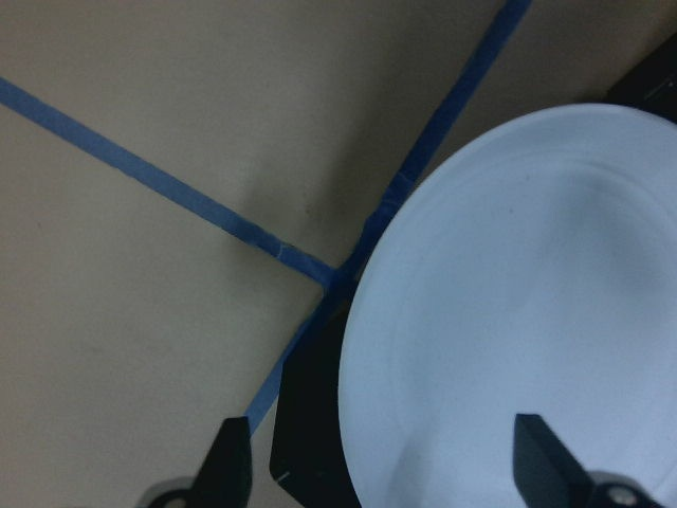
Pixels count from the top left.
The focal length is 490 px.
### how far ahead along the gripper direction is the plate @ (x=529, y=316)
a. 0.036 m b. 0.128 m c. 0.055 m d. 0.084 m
c.

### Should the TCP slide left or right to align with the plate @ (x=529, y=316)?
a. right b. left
a.

